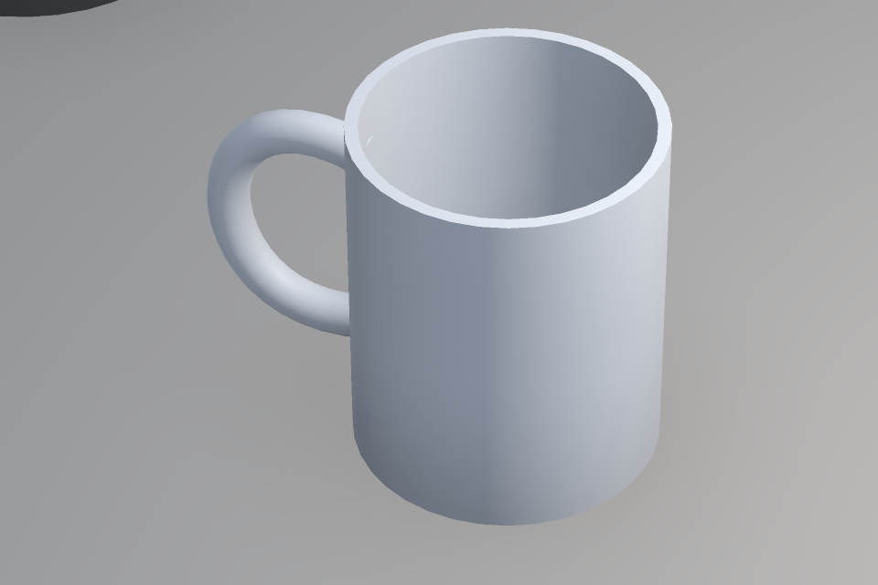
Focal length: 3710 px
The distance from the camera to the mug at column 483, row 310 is 0.789 m.
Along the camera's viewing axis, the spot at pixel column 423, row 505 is 0.832 m out.
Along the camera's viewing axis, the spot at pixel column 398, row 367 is 0.811 m out.
